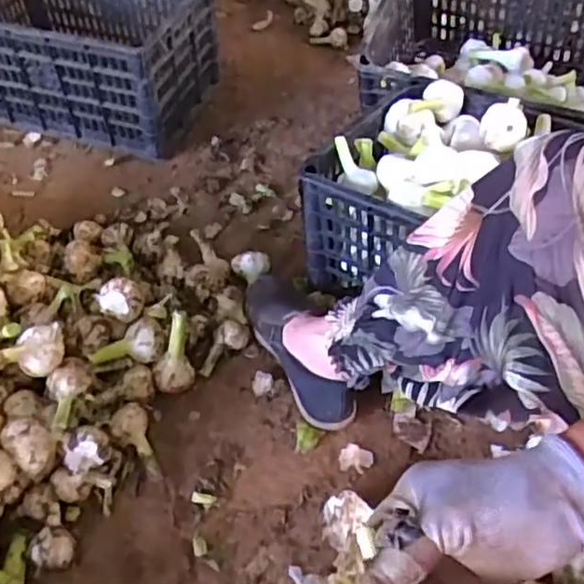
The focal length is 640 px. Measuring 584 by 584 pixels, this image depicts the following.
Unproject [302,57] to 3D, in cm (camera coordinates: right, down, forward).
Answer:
(2.2, -49.7, 133.4)

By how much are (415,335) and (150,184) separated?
0.659 metres

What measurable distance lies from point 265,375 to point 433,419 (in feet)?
0.743

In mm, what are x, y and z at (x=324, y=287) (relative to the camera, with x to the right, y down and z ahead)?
(49, -7, 938)

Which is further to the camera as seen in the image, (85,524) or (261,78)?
(261,78)

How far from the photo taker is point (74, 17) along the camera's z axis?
123.3cm

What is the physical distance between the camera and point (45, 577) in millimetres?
689

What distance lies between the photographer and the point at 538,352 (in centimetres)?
53.2

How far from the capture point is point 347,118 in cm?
121.3

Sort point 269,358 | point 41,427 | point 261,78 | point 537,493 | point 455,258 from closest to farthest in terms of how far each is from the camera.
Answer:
point 537,493
point 455,258
point 41,427
point 269,358
point 261,78

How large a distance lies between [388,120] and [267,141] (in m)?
0.340

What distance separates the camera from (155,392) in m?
0.814

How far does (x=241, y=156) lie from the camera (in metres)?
1.163

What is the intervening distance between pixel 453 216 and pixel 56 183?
782mm

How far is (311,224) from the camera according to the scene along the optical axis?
0.867 m

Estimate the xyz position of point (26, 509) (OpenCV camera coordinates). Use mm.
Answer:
(-298, 244, 732)

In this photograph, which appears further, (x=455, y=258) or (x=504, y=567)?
(x=455, y=258)

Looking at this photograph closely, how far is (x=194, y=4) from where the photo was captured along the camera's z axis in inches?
42.84

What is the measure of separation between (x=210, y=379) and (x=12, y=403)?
0.245 m

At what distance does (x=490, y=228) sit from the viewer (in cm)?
53.3

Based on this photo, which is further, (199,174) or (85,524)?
(199,174)

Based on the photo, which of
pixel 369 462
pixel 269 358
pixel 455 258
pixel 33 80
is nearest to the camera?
pixel 455 258

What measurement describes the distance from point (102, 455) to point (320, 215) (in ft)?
1.303
